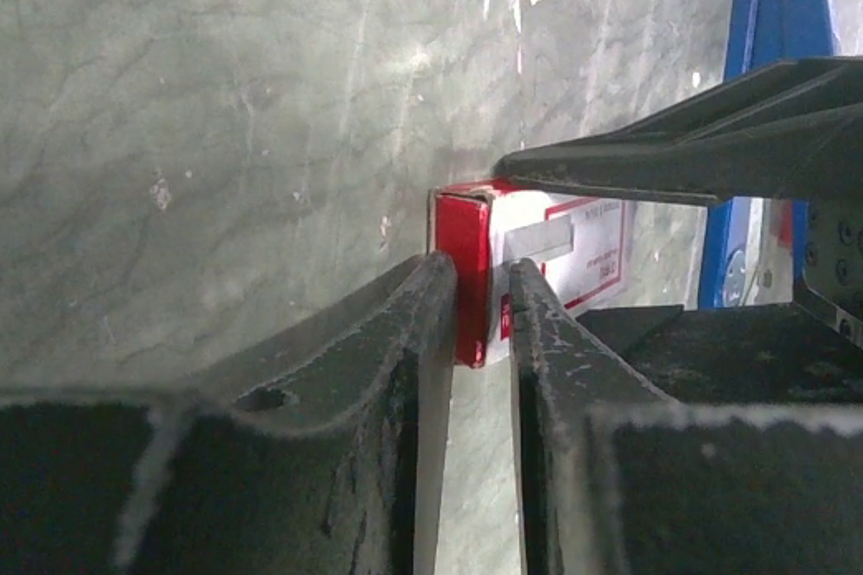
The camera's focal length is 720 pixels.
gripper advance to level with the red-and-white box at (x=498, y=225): 0.007 m
